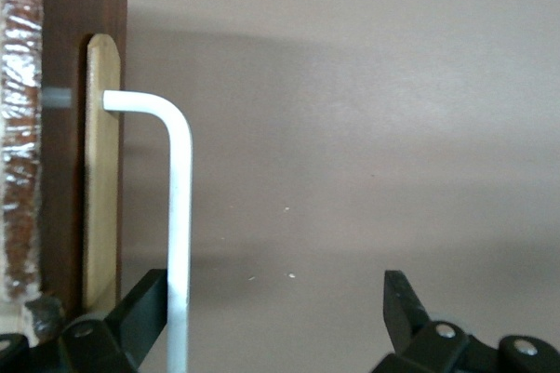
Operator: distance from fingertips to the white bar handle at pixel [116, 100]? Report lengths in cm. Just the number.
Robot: 10.5
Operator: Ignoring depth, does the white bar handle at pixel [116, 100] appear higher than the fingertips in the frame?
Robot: yes
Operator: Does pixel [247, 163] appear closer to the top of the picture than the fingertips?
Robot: yes
